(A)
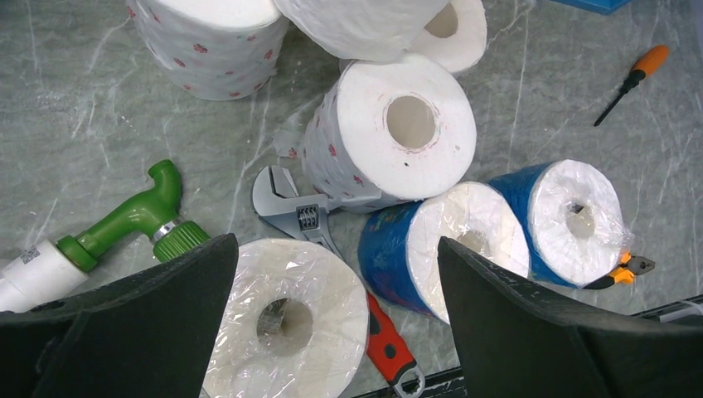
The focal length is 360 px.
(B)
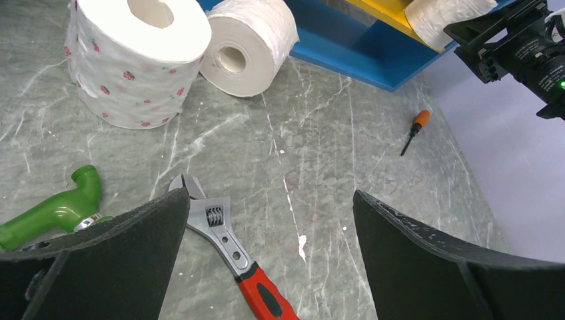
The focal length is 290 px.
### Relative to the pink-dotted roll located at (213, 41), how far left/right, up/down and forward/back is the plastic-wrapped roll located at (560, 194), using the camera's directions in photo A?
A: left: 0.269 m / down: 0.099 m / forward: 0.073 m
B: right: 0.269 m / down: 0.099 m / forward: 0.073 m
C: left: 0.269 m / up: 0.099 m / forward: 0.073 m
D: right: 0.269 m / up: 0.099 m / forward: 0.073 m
B

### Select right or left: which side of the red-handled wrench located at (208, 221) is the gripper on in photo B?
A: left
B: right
B

